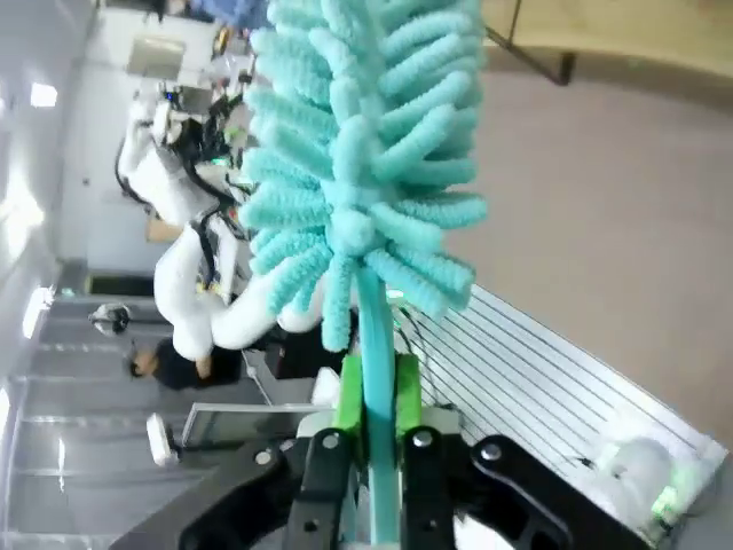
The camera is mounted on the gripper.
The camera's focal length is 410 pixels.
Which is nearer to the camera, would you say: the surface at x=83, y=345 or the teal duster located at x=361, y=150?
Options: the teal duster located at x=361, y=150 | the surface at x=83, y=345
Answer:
the teal duster located at x=361, y=150
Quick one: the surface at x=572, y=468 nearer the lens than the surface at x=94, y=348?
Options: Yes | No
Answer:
Yes
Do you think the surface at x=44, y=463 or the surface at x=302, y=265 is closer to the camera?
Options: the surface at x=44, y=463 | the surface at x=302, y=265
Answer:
the surface at x=302, y=265
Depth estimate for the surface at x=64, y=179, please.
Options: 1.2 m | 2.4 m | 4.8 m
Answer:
4.8 m
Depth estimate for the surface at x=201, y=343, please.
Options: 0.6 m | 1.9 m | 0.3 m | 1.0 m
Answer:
1.0 m
